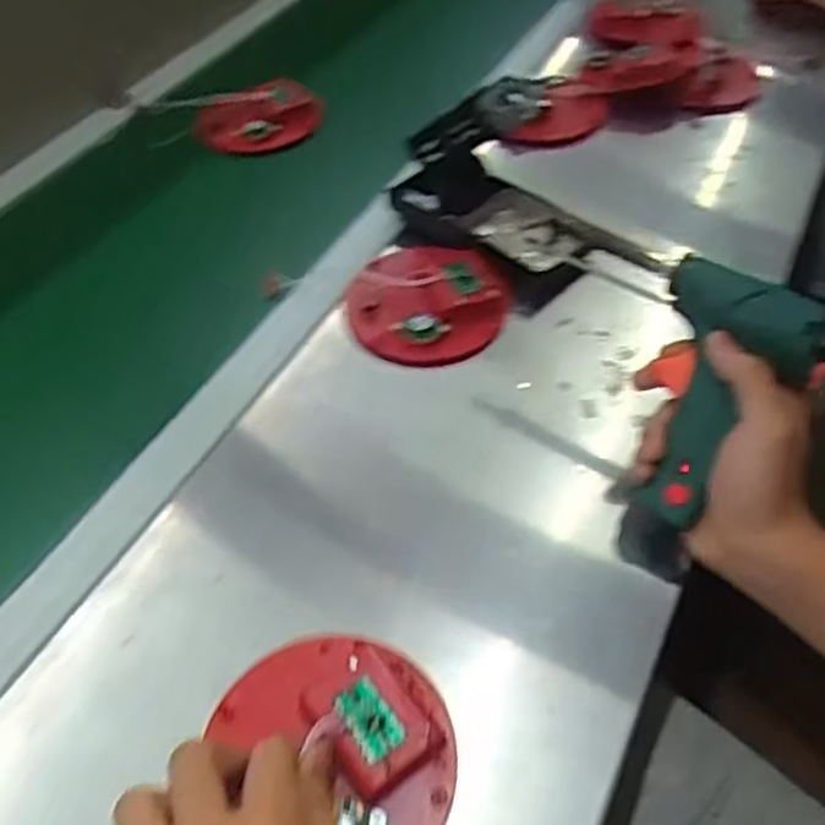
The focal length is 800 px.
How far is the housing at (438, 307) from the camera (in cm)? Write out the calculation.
Opposite edges: (344, 307), (510, 307)
Physical size ≈ 12.3 cm
Apparent size = 510 - 344 = 166 px
Depth = focal length * physical size / apparent size = 800 * 12.3 / 166 = 59.3 cm
